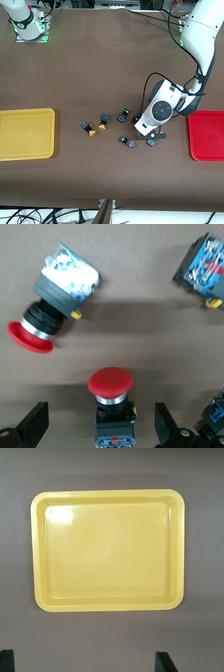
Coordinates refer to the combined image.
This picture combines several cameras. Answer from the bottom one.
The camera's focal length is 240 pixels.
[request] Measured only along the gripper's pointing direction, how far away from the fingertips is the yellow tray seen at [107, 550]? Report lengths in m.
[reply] About 0.400 metres, forward only.
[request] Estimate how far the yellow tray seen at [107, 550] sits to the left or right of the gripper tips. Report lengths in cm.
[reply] 2.6 centimetres right to line up with the yellow tray seen at [107, 550].
